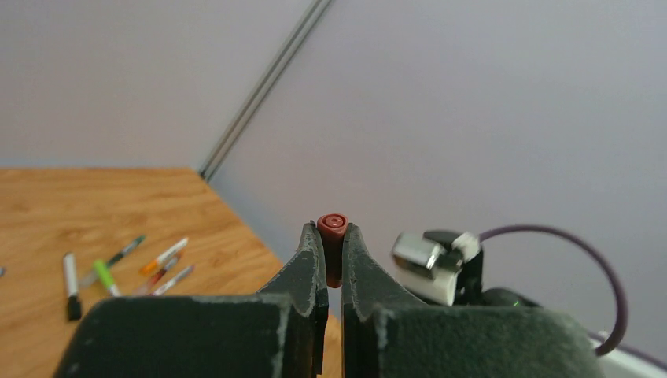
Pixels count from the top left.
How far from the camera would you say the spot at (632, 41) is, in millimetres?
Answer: Close to 588 millimetres.
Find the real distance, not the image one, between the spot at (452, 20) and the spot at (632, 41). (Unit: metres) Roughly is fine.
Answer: 0.31 metres or so.
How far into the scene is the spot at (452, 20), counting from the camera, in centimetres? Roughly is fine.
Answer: Approximately 69 centimetres.
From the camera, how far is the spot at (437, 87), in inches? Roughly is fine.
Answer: Roughly 28 inches from the viewpoint.
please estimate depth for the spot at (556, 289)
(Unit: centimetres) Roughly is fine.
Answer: Depth: 65 centimetres.
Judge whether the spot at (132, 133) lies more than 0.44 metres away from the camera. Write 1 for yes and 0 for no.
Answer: 1
